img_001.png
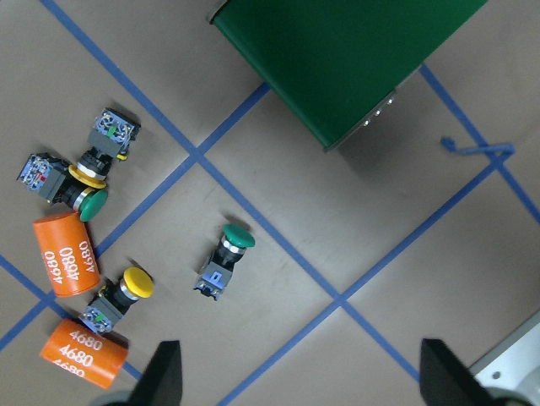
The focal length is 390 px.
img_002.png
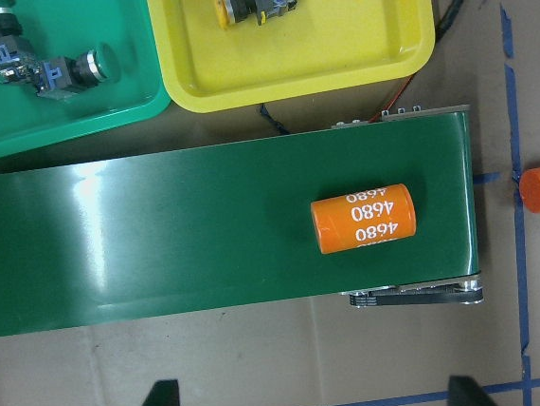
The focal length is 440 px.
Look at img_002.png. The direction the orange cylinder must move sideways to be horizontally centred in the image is left.
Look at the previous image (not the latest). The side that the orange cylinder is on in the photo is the left.
